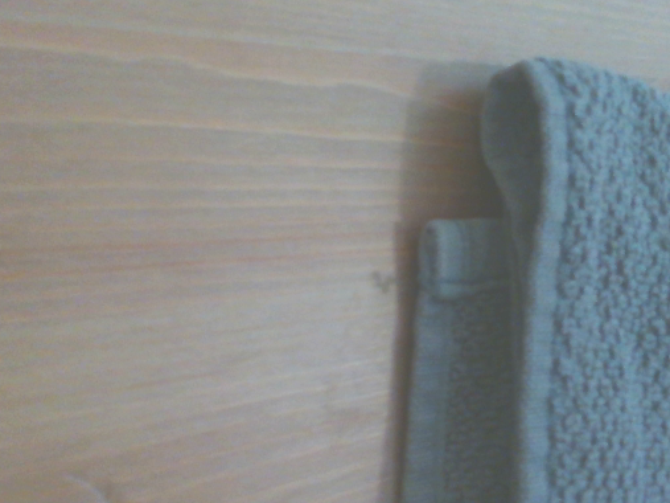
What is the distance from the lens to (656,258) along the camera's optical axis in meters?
0.179

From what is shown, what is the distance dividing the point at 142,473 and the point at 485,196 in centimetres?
9.3

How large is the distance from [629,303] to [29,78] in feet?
0.412

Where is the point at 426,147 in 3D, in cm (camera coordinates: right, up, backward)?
(1.9, 2.2, -17.0)

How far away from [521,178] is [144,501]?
3.78 inches

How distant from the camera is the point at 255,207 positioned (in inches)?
5.73

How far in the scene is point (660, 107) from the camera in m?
0.186

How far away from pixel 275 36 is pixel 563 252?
0.071 metres

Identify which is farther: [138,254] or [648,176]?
[648,176]

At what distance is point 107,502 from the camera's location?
128mm

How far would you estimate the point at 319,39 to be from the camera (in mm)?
156

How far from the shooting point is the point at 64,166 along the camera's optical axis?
128 mm

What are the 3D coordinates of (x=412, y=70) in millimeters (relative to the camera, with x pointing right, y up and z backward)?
(16, 38, -170)

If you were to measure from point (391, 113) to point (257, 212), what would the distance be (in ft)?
0.127

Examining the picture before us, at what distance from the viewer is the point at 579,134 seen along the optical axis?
0.166m

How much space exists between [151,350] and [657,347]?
112 mm

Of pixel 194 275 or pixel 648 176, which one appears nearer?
pixel 194 275

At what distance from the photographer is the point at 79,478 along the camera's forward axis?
0.126m

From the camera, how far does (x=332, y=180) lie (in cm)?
15.5

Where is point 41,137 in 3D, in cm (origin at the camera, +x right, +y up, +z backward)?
(-4.5, 1.8, -12.6)
